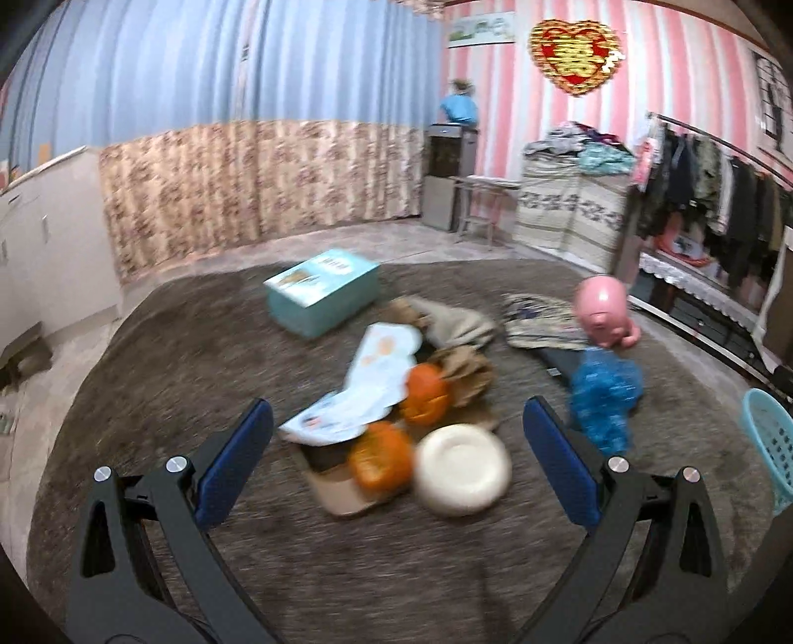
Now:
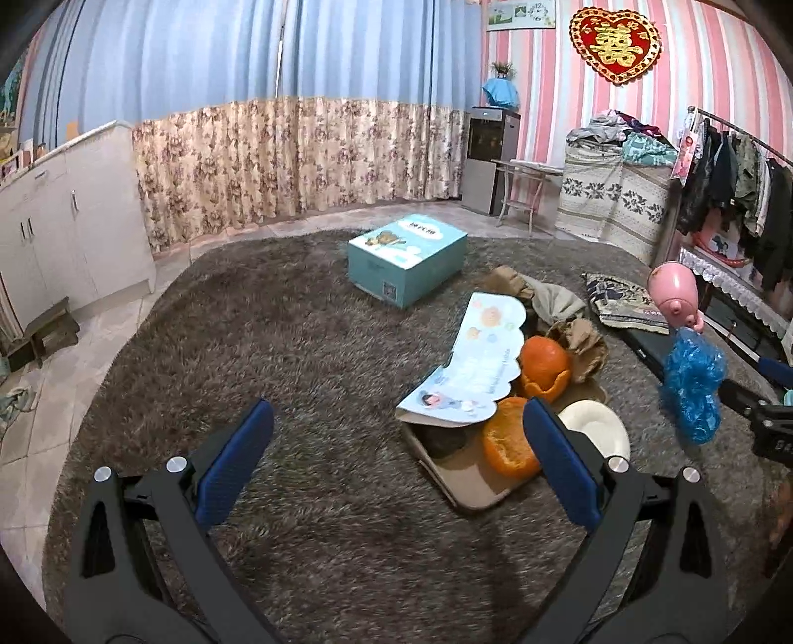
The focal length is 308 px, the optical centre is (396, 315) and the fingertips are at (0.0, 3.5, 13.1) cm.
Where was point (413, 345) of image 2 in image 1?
[316, 372]
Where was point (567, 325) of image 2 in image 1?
[447, 353]
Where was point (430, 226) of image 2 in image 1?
[343, 260]
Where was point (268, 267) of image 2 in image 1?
[205, 303]
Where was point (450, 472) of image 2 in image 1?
[328, 483]
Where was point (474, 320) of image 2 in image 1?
[370, 349]
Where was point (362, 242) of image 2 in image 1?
[278, 280]
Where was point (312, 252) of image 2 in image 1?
[245, 288]
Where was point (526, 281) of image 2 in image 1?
[425, 310]
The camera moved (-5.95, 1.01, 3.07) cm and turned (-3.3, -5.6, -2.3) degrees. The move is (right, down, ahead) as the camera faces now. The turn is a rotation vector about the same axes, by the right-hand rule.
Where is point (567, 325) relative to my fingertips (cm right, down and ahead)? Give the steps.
Same point in image 1: (447, 353)
Lens distortion: too large to triangulate
Depth ≈ 19.7 cm
Right of the camera ≈ 12.3 cm
Down from the camera ≈ 0.7 cm
From the fingertips = (right, down, depth) - fingertips = (12.3, 0.7, 19.7) - (0.0, 3.5, 13.1) = (12.3, -2.8, 6.6) cm
Between the fingers? no
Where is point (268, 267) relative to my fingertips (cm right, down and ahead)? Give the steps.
Same point in image 1: (205, 303)
Lens distortion: too large to triangulate
Depth ≈ 31.5 cm
Right of the camera ≈ -14.1 cm
Down from the camera ≈ -5.3 cm
From the fingertips = (right, down, depth) - fingertips = (-14.1, -5.3, 31.5) - (0.0, 3.5, 13.1) = (-14.1, -8.8, 18.4) cm
Between the fingers? no
